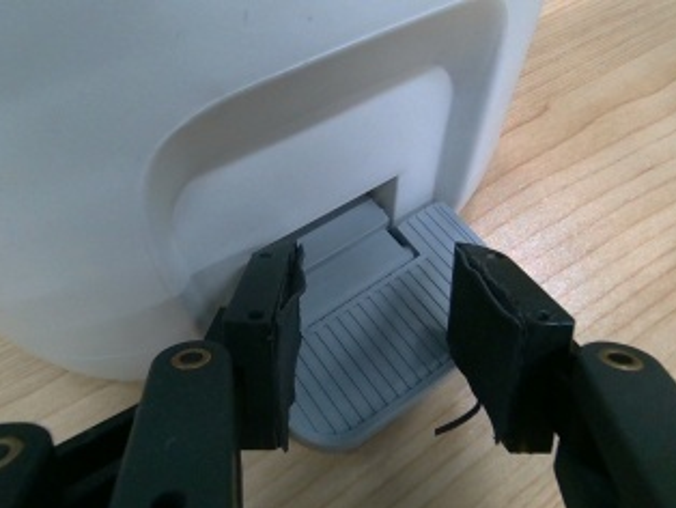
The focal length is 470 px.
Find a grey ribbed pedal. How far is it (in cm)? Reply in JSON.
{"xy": [375, 302], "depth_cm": 10.3}
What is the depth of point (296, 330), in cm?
8.6
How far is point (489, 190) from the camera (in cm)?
15.4
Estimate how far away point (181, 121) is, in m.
0.06
